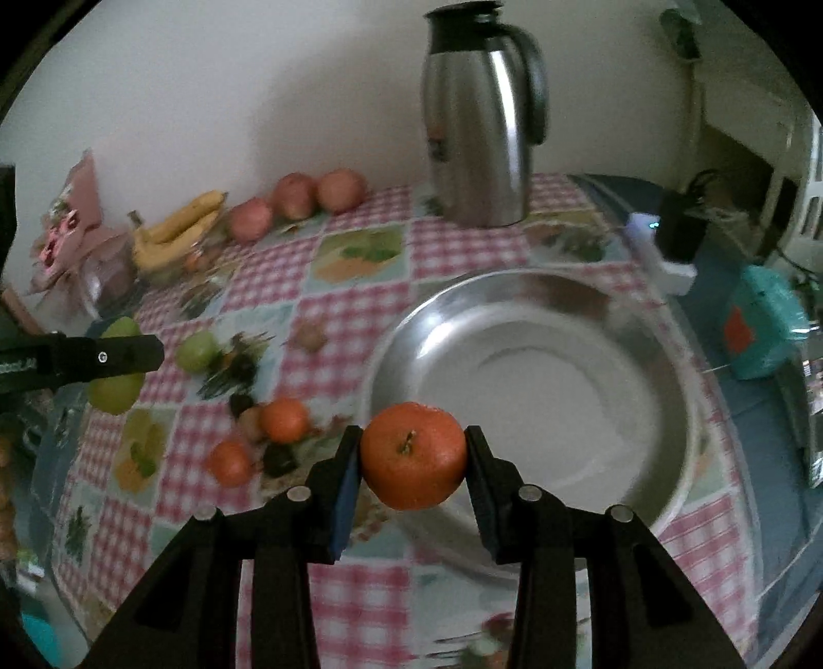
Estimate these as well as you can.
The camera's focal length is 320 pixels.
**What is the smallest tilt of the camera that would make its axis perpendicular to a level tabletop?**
40°.

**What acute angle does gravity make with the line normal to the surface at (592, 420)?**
2°.

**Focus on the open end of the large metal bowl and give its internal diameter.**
8.4in.

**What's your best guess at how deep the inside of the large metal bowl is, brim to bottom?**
1.2in.

